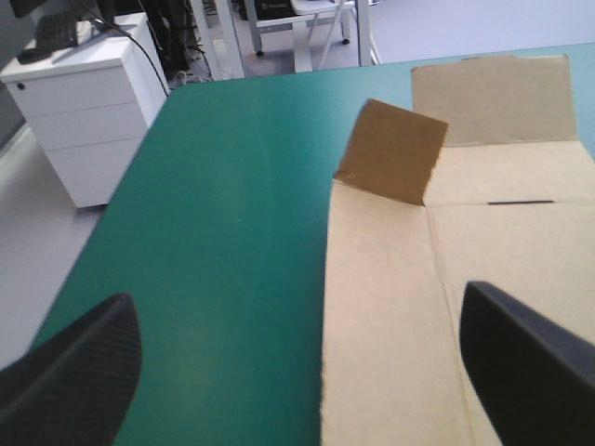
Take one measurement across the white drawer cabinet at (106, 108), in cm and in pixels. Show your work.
Actual span ≈ 53.9 cm
Edge pixels: (38, 142), (166, 79)
Span in the image = √((166 − 38)² + (142 − 79)²) = 143 px
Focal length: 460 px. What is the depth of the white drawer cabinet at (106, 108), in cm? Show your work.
Distance = focal length × actual span ÷ span in the image = 460 × 53.9 ÷ 143 = 173.4 cm
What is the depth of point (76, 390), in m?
0.09
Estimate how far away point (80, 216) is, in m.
1.95
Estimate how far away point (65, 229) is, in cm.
189.8
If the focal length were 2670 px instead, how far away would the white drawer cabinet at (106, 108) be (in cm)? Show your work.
Distance = focal length × actual span ÷ span in the image = 2670 × 53.9 ÷ 143 = 1006.4 cm
